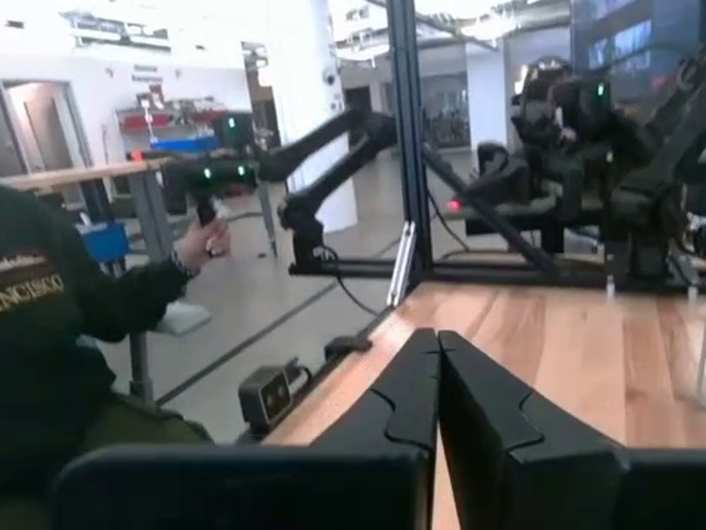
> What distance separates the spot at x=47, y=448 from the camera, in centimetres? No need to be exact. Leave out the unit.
77
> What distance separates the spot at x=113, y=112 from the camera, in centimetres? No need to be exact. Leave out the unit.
455
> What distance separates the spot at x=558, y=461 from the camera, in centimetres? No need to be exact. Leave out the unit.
5
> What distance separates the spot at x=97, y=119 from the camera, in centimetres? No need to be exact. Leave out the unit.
450
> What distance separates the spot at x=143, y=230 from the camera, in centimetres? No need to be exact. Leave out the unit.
364
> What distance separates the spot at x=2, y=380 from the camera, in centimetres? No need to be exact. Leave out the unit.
73
